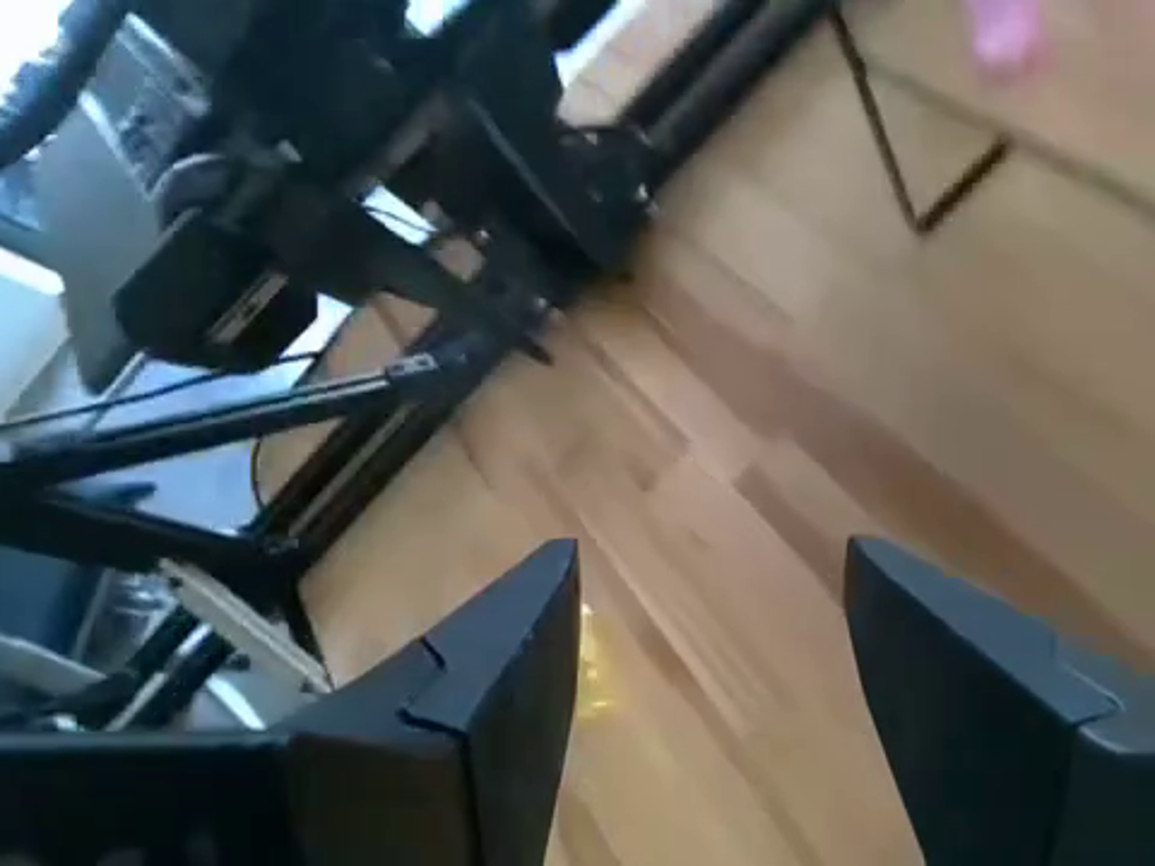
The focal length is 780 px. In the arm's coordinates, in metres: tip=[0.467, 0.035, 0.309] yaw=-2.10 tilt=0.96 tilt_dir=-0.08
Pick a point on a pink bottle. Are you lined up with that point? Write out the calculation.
Pink bottle: pixel (1011, 37)
Going straight down, the gripper lands at: (1042, 749)
Gap right in the picture ≈ 0.061 m (measured parallel to the ground, though from here the point appears left of the landing spot)
Gap up in the picture ≈ 0.233 m
Picture right, in the arm's axes = (cos(yaw), sin(yaw)) = (cos(-2.10), sin(-2.10)) = (-0.505, -0.863)
Picture up, in the arm's axes = (-sin(yaw), cos(yaw)) = (0.863, -0.505)
Move = gap right × picture right + gap up × picture up = 0.061 × (-0.505, -0.863) + 0.233 × (0.863, -0.505) = (0.170, -0.170) m
Target = tip + move = (0.467, 0.035) + (0.170, -0.170) = (0.637, -0.135) m
Length of the move = √(0.170² + (-0.170)²) = 0.240 m
Lined up (within 0.02 m)? 0.240 ≥ 0.02, so no
